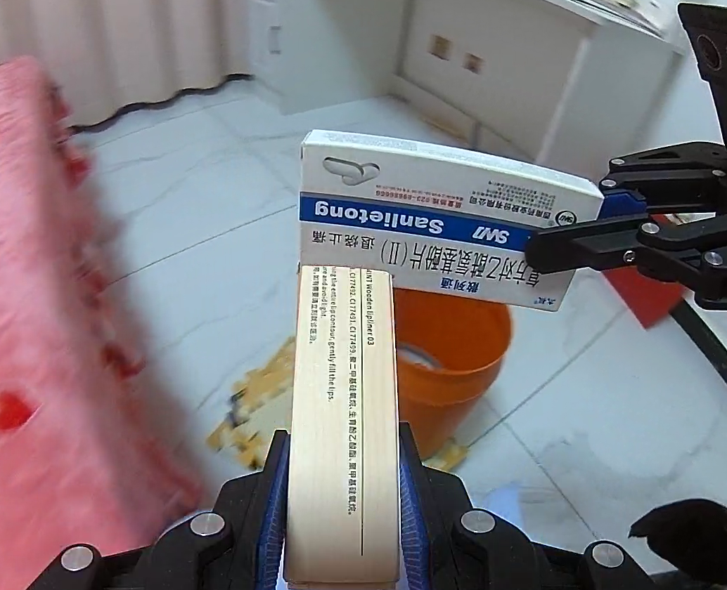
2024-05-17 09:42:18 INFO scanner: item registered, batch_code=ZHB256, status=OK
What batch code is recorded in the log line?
The recorded batch code is ZHB256.
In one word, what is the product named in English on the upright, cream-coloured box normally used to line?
Lips
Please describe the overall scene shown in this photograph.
Two black grippers hold small boxes in an indoor room: a cream one upright in the foreground and a white one with a blue band, printed upside down, above it. Behind them are an orange bucket-like container on a pale tiled floor and white furniture. Pink fabric lies along the left side, and a light curtain hangs in the background.
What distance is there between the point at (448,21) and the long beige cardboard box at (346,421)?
About 1739 mm, straight-line.
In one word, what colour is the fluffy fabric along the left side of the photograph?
Pink
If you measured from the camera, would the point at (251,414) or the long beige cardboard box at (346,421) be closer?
The nearer one is the long beige cardboard box.
